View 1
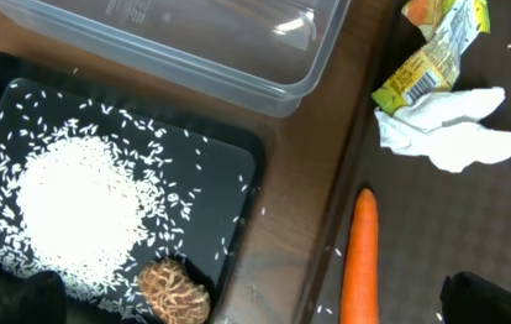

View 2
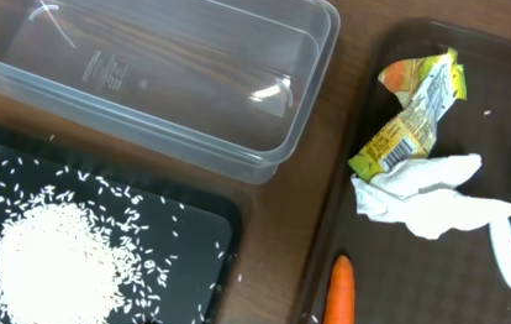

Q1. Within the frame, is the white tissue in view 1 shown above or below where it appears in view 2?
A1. above

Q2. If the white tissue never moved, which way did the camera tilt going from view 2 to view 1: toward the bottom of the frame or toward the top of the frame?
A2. toward the bottom of the frame

